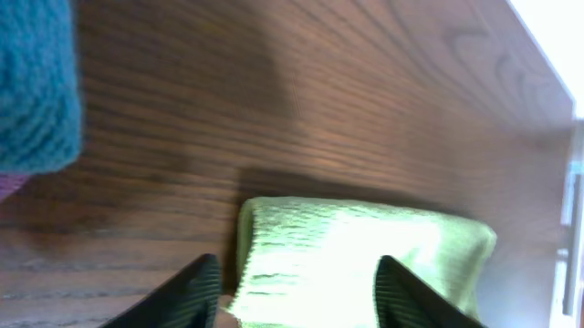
[INFO] pixel 521,60 depth (from camera): 420 mm.
[INFO] farther from camera (pixel 312,158 vs pixel 203,115): Pixel 312,158.
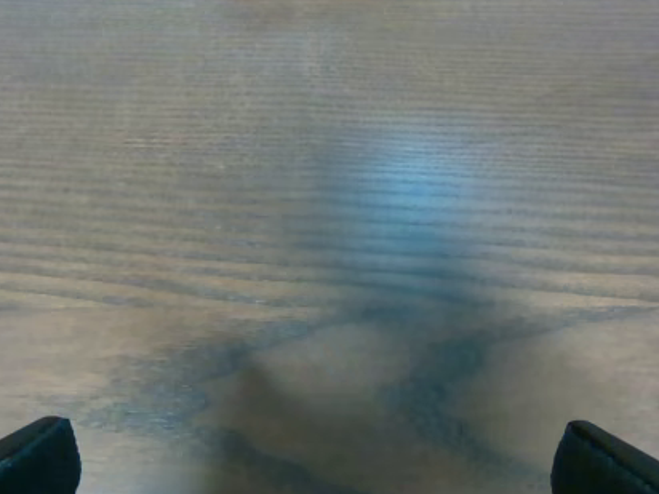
[INFO] pixel 560,240 depth (from camera): 216 mm.
[INFO] farther from camera (pixel 357,430 vs pixel 235,162): Pixel 235,162.
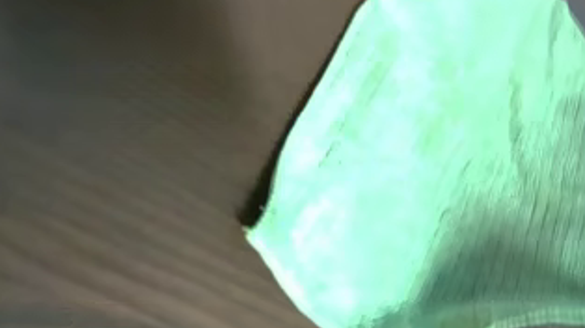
[INFO] pixel 282,58 depth (from camera): 290 mm.
[INFO] farther from camera (pixel 60,205 vs pixel 502,164): Pixel 502,164.
